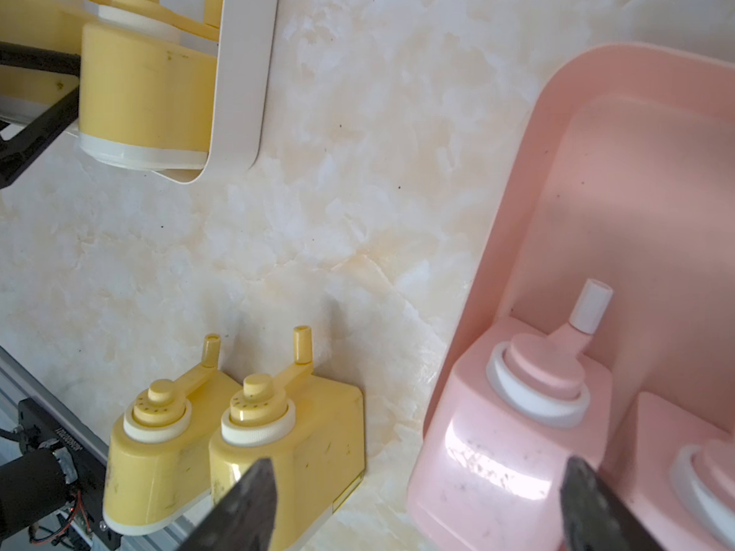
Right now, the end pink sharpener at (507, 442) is 4.6 cm from the gripper tips.
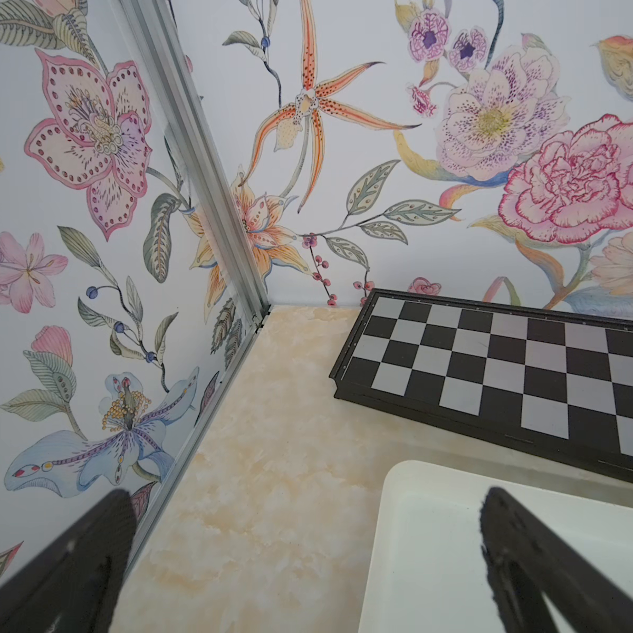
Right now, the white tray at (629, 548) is 32.3 cm from the gripper tips.
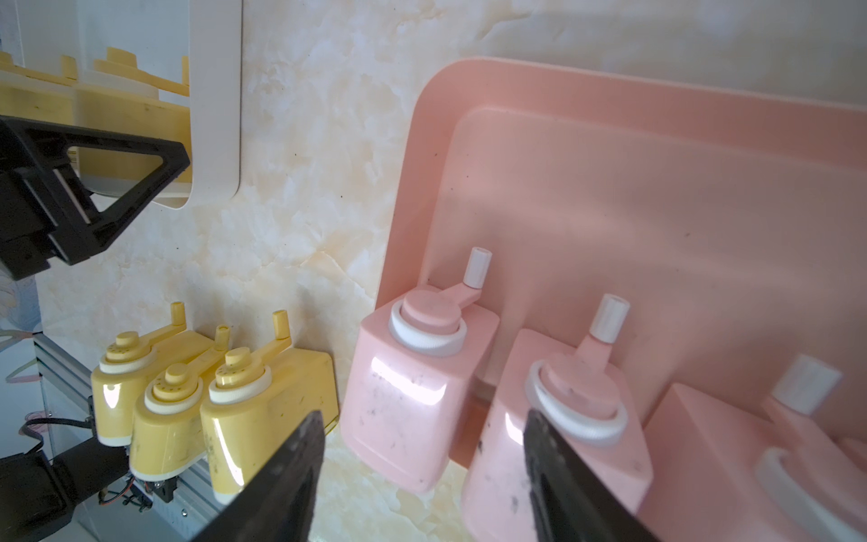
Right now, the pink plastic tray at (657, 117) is 14.9 cm from the gripper tips.
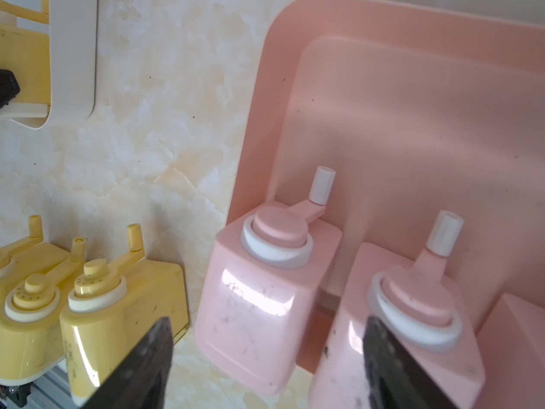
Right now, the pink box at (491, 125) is 14.6 cm from the gripper tips.
